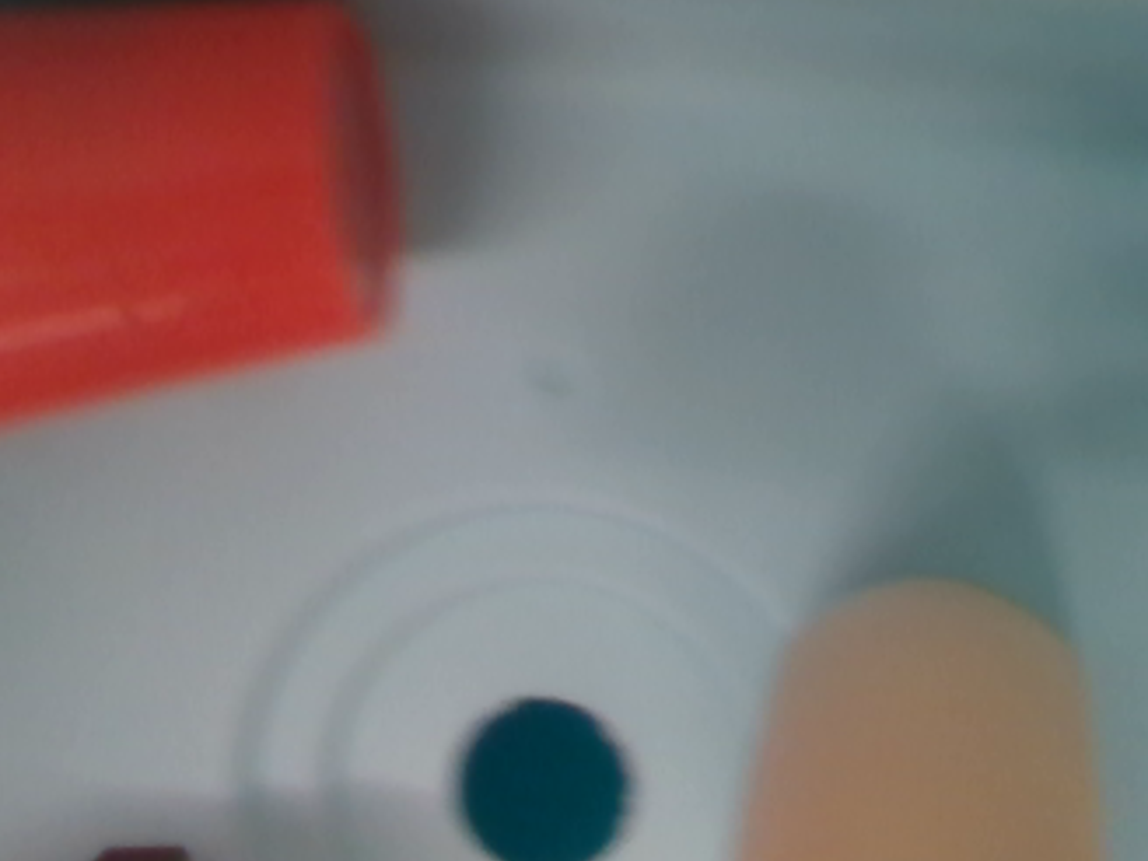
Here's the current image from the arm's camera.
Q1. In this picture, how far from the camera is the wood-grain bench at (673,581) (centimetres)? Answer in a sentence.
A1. I don't see any wood-grain bench in this image.

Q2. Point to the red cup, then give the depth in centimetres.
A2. (5,232), 17.2 cm

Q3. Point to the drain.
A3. (544,785)

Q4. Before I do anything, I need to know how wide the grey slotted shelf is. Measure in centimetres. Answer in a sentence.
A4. I can't answer that: there isn't a grey slotted shelf in the photo.

